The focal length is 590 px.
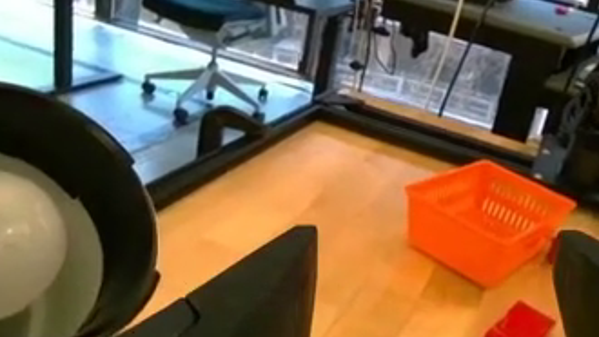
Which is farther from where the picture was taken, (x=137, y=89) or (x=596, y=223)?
(x=137, y=89)

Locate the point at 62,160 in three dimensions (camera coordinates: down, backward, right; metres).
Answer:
(-0.004, -0.280, -0.105)

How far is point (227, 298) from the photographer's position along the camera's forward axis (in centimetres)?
7.8

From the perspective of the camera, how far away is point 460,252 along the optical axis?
49.8cm

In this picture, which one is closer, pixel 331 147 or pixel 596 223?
pixel 596 223

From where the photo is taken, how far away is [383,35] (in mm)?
1304

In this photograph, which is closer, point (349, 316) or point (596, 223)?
point (349, 316)

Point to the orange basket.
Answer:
[492,218]

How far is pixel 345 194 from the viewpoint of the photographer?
63.4 centimetres

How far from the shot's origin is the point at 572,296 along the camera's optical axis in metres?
0.092

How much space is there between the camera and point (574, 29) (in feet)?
3.597

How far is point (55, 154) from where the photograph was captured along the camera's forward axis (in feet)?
0.913

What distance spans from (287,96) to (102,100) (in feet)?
3.175

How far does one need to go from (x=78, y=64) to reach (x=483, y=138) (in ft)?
10.086

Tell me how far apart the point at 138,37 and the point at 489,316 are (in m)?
4.000

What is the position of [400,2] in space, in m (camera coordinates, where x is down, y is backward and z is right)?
(-0.349, -1.209, 0.213)

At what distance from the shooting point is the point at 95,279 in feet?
0.920

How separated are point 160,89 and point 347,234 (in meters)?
2.997
